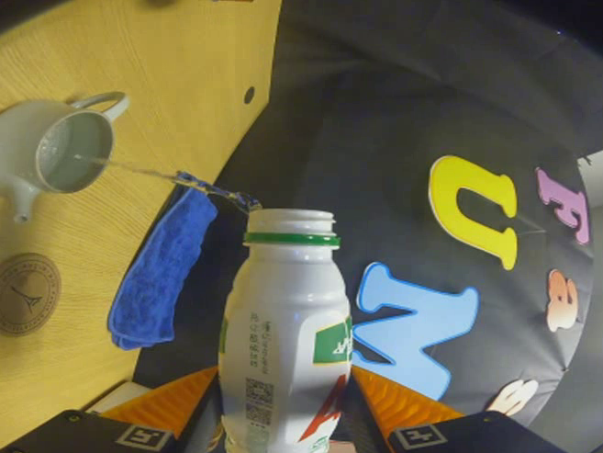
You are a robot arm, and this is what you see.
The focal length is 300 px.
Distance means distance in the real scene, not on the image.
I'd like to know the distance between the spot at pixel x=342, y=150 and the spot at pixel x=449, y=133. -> around 30.4 centimeters
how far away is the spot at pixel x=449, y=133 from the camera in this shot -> around 70.3 centimeters
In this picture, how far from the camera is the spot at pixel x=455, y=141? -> around 70.0 centimeters
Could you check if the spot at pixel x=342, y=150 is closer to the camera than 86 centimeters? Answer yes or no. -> yes
